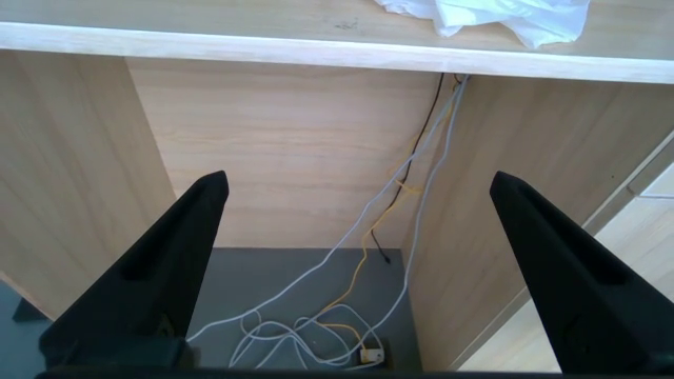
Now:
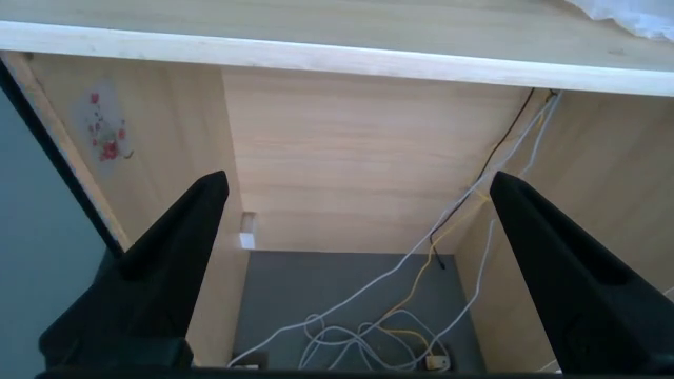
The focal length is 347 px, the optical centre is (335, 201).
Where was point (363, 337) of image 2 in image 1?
[298, 331]
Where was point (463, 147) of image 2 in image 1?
[385, 139]
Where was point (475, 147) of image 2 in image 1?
[397, 139]
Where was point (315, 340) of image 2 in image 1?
[249, 335]
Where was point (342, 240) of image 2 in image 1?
[284, 235]
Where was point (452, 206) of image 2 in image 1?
[388, 200]
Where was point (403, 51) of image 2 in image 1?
[88, 27]
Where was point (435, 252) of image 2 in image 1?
[378, 246]
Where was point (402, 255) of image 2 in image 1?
[347, 250]
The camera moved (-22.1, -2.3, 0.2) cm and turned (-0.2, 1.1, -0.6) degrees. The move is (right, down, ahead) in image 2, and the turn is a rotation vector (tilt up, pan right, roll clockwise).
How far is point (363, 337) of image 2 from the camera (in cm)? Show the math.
In image 1: (298, 331)
Lens distortion: small
Corrected for the turn = (298, 331) rotated by (0.2, -1.1, 0.6) degrees = (290, 329)
Disparity in x = 290 - 363 = -73 px
Pixels from centre = 290 - 335 = -45 px
Depth = (focal length × move right - pixels from centre × move ahead) / disparity = (347 × (-22.1) - (-45) × 0.2) / (-73) = (-7668.7 - (-9)) / (-73) = -7659.7 / (-73) = 104.9 cm
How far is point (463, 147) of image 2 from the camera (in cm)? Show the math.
In image 1: (385, 139)
Lens distortion: small
Corrected for the turn = (385, 139) rotated by (0.2, -1.1, 0.6) degrees = (379, 138)
Disparity in x = 379 - 463 = -84 px
Pixels from centre = 379 - 335 = 44 px
Depth = (focal length × move right - pixels from centre × move ahead) / disparity = (347 × (-22.1) - 44 × 0.2) / (-84) = (-7668.7 - 8.8) / (-84) = -7677.5 / (-84) = 91.4 cm
